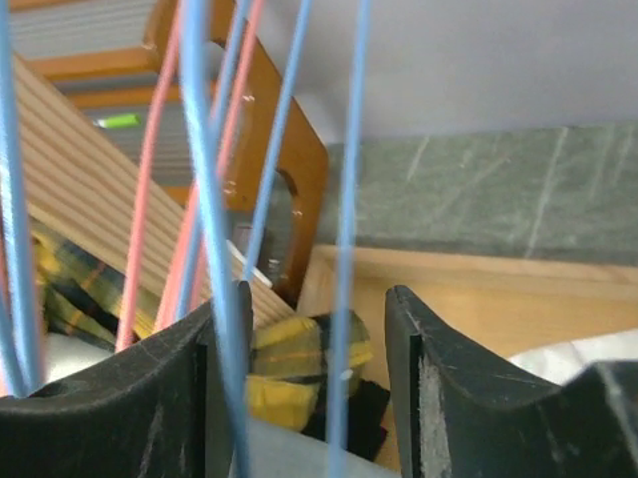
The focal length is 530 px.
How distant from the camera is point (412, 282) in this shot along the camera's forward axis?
1.745ft

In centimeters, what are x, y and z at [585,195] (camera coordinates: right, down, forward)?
(26.7, -4.4, 51.3)

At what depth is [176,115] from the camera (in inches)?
22.15

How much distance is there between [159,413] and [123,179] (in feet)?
0.652

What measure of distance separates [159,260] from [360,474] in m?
0.210

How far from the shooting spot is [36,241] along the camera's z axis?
1.467 ft

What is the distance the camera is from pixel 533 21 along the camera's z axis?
44.6 centimetres

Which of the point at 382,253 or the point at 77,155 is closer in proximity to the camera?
the point at 77,155

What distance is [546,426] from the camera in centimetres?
4.4

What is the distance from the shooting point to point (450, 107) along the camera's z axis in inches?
22.17

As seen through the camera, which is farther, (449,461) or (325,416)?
(325,416)

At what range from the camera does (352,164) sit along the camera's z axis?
61.4 centimetres

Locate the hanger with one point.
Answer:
(353,181)

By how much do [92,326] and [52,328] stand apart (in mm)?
32

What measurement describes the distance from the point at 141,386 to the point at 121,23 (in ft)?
1.394

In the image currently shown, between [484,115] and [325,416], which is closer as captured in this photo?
[325,416]

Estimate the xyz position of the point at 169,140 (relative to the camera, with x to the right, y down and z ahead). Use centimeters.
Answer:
(-15.9, -10.6, 56.4)

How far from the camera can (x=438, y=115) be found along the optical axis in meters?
0.578
